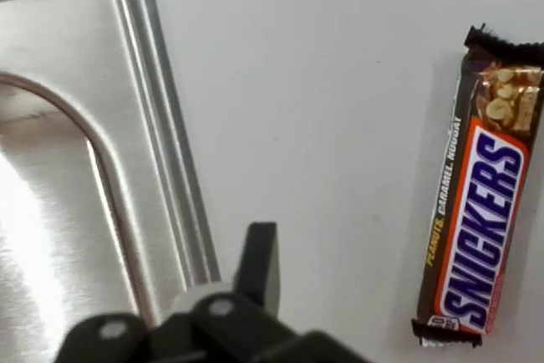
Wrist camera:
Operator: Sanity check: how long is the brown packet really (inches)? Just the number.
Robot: 4.7
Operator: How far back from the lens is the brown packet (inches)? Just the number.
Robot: 8.6
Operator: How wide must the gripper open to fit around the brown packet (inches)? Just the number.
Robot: 1.2
